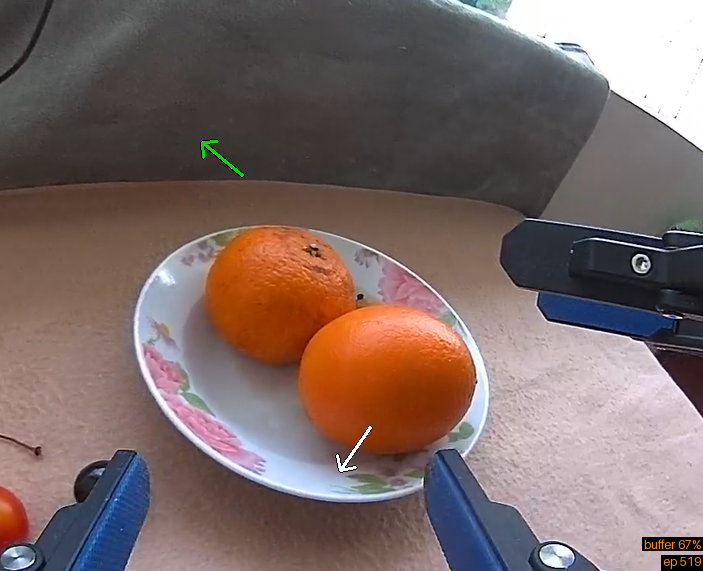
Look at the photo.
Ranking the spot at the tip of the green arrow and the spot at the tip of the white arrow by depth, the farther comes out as the spot at the tip of the green arrow.
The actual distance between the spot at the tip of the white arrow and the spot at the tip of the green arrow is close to 228 millimetres.
